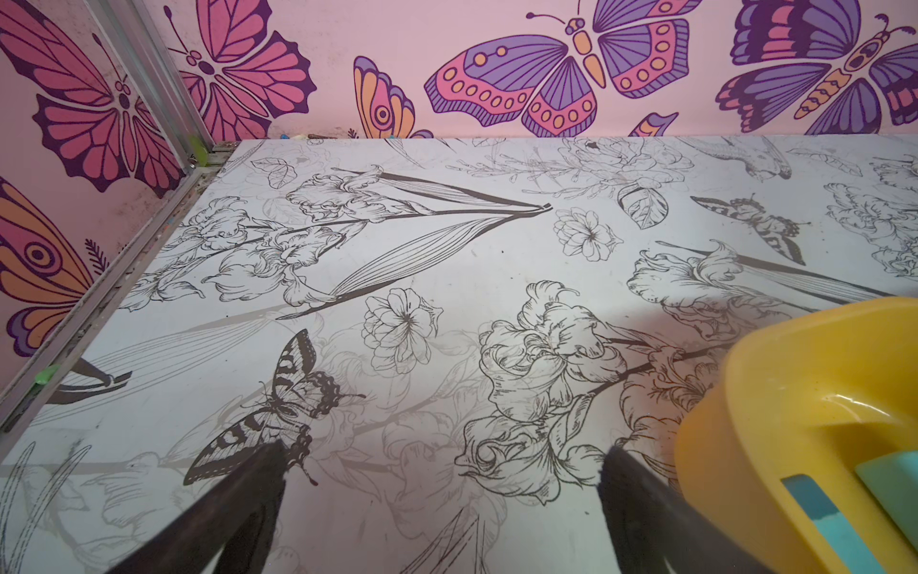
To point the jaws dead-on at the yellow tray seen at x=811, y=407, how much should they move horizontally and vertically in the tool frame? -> right 20.4 centimeters and down 5.3 centimeters
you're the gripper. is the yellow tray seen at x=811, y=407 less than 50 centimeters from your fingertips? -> yep
